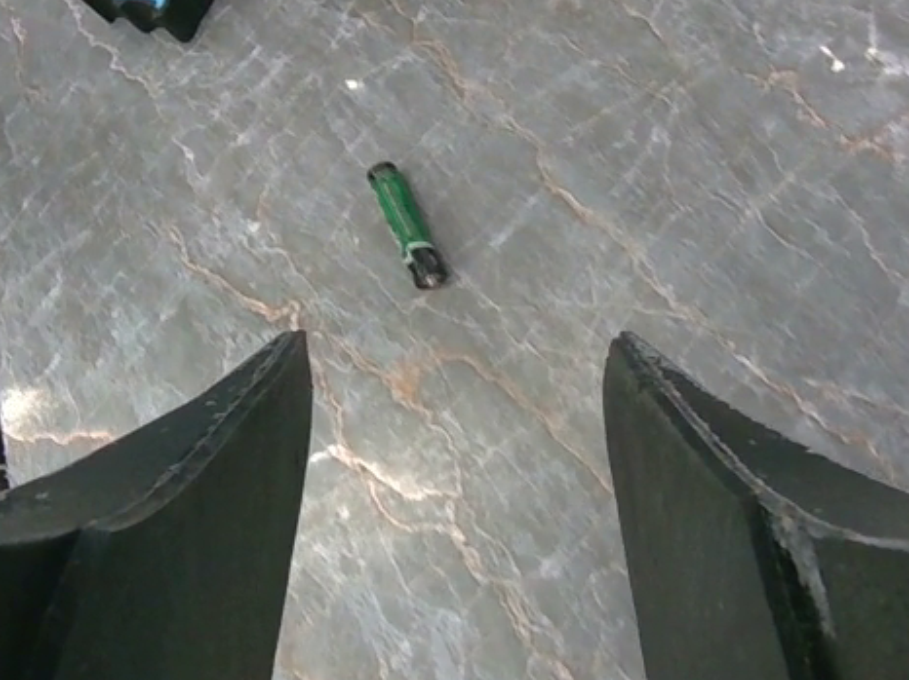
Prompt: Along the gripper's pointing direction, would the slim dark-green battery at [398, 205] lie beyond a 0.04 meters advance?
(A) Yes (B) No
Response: A

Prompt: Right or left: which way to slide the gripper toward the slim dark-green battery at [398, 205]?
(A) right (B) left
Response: B

